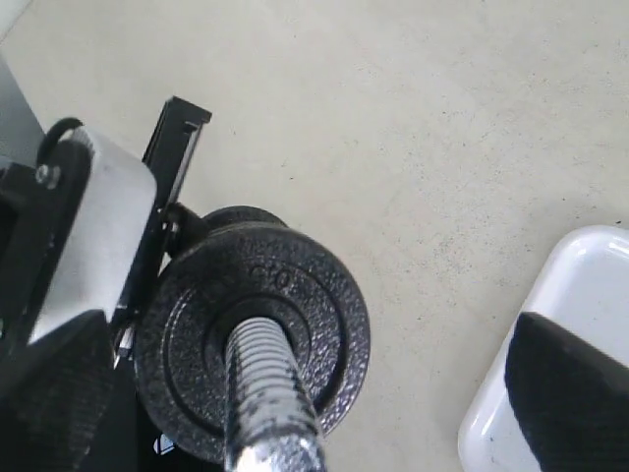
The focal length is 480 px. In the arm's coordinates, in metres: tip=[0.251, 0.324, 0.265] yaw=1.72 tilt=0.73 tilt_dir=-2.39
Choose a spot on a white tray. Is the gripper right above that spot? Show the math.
White tray: at (580, 290)
Going straight down, the gripper lands at: (369, 341)
Gap right in the image ≈ 0.074 m
Gap up in the image ≈ 0.032 m
Image right, in the arm's axes = (cos(yaw), sin(yaw)) = (cos(1.72), sin(1.72)) = (-0.149, 0.989)
Image up, in the arm's axes = (-sin(yaw), cos(yaw)) = (-0.989, -0.149)
Move = gap right × image right + gap up × image up = 0.074 × (-0.149, 0.989) + 0.032 × (-0.989, -0.149) = (-0.043, 0.068) m
Goal = tip + move = (0.251, 0.324) + (-0.043, 0.068) = (0.208, 0.392) m
Length of the move = √((-0.043)² + 0.068²) = 0.080 m
Lined up (within 0.02 m)? 0.080 ≥ 0.02, so no
